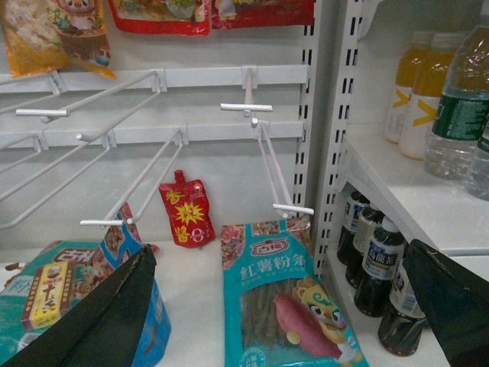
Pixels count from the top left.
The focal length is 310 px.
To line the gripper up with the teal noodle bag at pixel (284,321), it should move 4.3 centimeters right and 32.9 centimeters down.
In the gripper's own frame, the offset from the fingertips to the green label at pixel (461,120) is 26.5 centimeters right, 5.0 centimeters down and 30.8 centimeters forward.
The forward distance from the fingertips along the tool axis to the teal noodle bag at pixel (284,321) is 21.8 centimeters.
